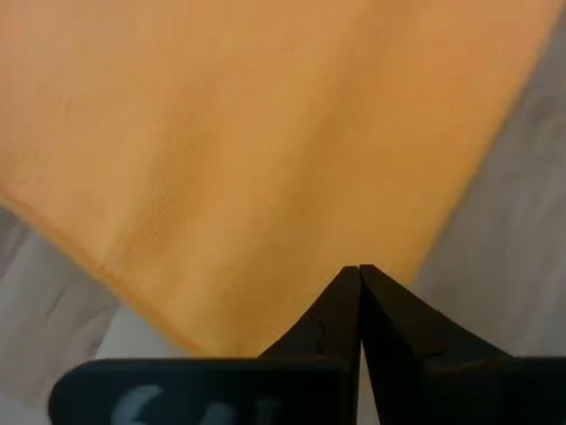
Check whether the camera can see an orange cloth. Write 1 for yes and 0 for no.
1
